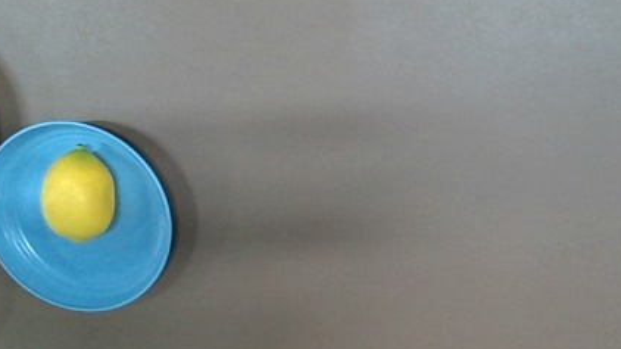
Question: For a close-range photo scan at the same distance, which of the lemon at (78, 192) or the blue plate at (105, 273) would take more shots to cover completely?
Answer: The blue plate

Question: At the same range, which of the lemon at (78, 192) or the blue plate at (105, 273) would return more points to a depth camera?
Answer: The blue plate

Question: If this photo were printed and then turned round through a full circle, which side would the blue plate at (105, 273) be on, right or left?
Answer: Left

